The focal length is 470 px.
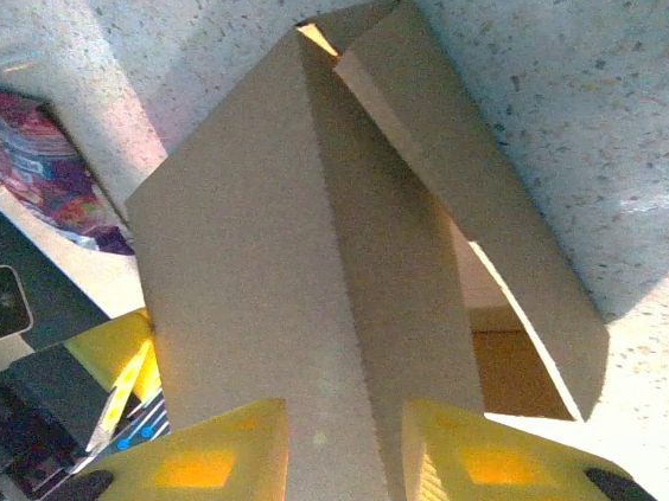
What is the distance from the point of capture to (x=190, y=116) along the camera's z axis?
0.774 ft

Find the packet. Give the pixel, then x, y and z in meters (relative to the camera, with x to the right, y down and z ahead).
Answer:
(27, 162), at (-0.223, -0.064, 0.336)

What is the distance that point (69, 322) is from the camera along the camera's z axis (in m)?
0.784

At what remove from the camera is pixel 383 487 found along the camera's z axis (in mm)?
115

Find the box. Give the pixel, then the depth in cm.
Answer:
(242,233), 15.2 cm

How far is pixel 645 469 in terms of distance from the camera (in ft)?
0.716

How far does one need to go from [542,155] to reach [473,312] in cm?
8.7

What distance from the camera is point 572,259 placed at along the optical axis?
162 millimetres

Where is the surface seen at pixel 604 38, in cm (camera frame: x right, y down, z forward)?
(6.6, -5.2, 11.2)

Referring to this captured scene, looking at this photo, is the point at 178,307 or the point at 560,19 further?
the point at 178,307

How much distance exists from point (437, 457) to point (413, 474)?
0.058 feet

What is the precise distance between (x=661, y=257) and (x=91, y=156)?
355mm

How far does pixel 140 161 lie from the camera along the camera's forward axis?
0.304 metres

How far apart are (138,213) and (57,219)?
17.3 cm

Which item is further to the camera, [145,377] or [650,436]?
[145,377]

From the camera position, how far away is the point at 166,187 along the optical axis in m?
0.209

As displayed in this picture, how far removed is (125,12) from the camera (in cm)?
20.9

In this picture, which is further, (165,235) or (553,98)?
(165,235)

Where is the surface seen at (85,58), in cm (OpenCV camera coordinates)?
(-13.8, -10.7, 25.6)
